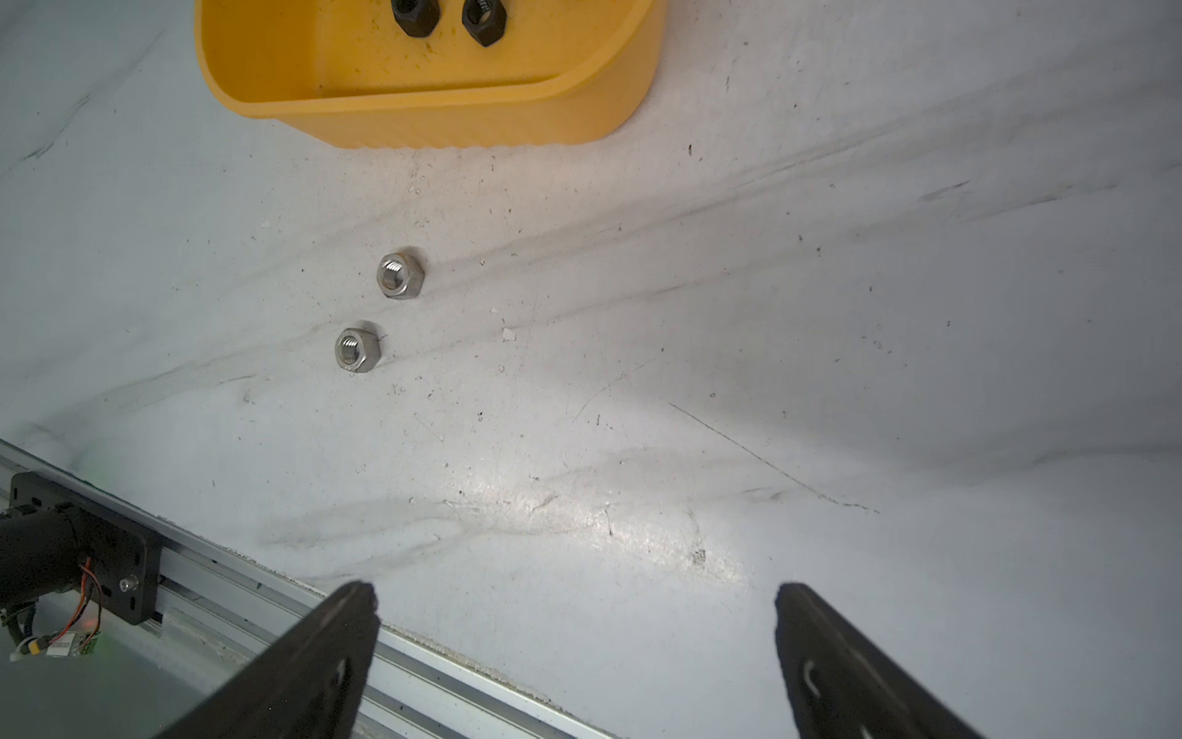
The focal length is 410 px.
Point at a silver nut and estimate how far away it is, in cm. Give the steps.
Position in the image: (400, 273)
Edge pixels: (377, 275), (424, 275)
Apparent size = 424 − 377 = 47 px
Physical size ≈ 2.9 cm
Distance from the camera = focal length × physical size ÷ apparent size = 410 × 2.9 ÷ 47 = 25.3 cm
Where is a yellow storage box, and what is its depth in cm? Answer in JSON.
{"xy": [322, 65], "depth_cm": 26.7}
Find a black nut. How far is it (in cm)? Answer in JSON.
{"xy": [486, 29], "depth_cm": 22.2}
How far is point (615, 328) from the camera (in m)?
0.21
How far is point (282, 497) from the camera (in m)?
0.29
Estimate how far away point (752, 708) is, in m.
0.20
